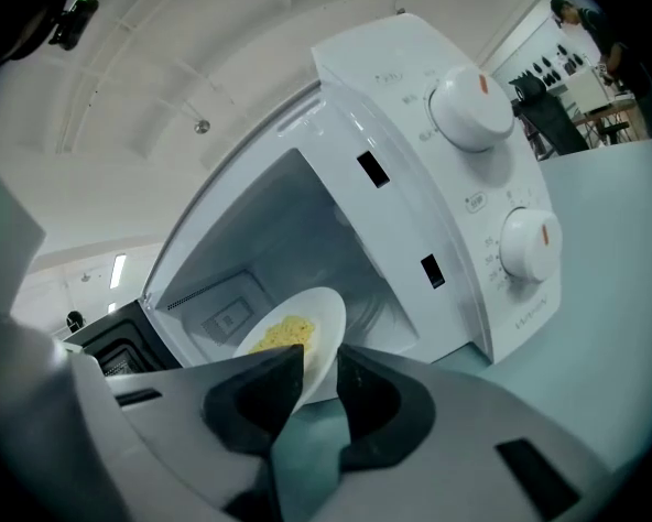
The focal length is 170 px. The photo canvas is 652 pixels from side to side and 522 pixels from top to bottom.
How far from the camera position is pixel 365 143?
0.091 meters

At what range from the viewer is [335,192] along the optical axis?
0.338ft

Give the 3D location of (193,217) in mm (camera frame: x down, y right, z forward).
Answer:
(-40, -120, 123)

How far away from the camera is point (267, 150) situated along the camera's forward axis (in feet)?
0.332

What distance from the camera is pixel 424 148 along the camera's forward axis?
63mm

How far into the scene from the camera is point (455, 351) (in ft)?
0.408

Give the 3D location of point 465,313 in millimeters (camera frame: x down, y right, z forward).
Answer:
(40, 108, 105)

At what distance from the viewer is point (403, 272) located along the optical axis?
0.109 meters

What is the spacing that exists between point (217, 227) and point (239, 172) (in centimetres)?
5.4

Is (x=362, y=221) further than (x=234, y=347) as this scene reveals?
No

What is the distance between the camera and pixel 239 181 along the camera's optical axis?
10.9 centimetres

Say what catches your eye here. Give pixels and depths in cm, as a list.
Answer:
- plate (314, 313): 14.6 cm

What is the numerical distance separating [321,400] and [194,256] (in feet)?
0.685

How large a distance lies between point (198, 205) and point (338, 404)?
247mm

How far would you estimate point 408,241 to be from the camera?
0.338 ft

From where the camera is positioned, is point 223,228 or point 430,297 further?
point 223,228
